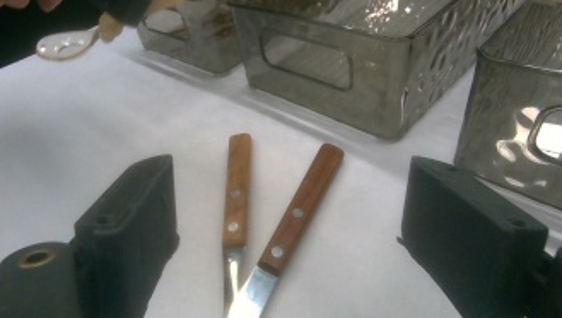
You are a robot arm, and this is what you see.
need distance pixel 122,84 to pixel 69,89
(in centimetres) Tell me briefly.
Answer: The direct distance between pixel 122,84 and pixel 69,89 works out to 6 centimetres.
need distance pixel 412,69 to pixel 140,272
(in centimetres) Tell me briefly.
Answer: The direct distance between pixel 412,69 and pixel 140,272 works out to 20 centimetres.
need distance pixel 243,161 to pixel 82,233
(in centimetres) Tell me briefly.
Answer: The direct distance between pixel 243,161 and pixel 82,233 works out to 19 centimetres.
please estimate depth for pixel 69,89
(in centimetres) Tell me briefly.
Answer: From the lens, pixel 69,89 is about 38 centimetres away.
